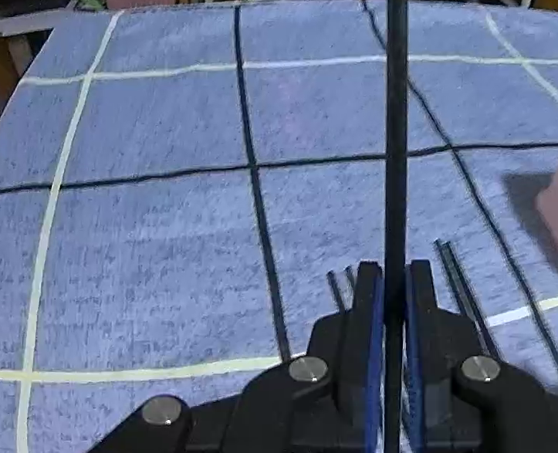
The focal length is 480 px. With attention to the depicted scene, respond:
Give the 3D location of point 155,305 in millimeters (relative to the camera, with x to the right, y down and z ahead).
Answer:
(-79, 51, 293)

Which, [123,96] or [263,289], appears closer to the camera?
[263,289]

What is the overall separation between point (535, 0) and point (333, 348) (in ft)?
5.578

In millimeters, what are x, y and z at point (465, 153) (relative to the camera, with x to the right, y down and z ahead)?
(155, -59, 371)

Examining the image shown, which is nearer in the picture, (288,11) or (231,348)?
(231,348)

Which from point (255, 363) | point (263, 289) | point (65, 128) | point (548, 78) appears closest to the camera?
point (255, 363)

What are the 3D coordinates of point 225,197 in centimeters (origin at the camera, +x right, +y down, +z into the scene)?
(-3.9, -2.0, 34.8)

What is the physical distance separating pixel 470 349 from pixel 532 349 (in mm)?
215

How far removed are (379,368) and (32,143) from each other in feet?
1.301

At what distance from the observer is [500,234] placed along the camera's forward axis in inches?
12.58

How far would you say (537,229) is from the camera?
320 millimetres

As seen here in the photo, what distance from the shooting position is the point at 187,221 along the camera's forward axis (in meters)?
0.335

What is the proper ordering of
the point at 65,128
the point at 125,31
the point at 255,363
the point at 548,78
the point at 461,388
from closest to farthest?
1. the point at 461,388
2. the point at 255,363
3. the point at 65,128
4. the point at 548,78
5. the point at 125,31

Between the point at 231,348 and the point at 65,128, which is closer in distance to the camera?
the point at 231,348

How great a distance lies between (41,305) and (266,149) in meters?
0.214

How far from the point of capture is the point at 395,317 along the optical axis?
0.119 m

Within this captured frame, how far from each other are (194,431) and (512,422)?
5.2 centimetres

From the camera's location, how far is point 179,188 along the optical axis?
35.3 cm

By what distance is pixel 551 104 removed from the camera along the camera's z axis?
0.427 metres

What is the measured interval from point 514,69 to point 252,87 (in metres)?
0.298

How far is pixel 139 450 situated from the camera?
0.220ft

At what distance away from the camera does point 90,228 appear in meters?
0.328

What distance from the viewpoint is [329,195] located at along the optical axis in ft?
1.146
